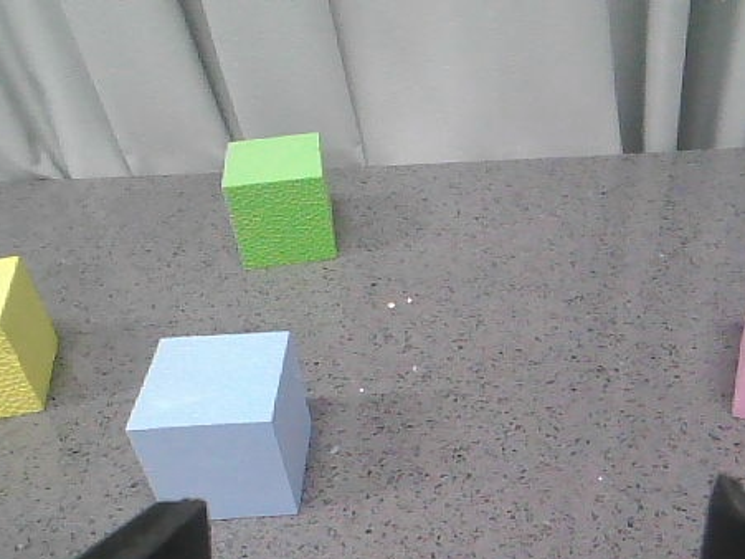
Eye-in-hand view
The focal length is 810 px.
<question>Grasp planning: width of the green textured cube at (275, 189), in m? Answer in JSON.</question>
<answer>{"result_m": 0.061}</answer>
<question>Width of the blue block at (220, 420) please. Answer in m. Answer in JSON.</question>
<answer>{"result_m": 0.086}</answer>
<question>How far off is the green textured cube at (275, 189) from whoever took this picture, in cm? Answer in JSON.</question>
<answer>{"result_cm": 49.7}</answer>
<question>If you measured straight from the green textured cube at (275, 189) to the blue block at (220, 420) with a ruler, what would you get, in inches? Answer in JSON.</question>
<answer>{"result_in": 8.2}</answer>
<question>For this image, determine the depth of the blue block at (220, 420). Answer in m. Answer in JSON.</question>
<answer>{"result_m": 0.334}</answer>
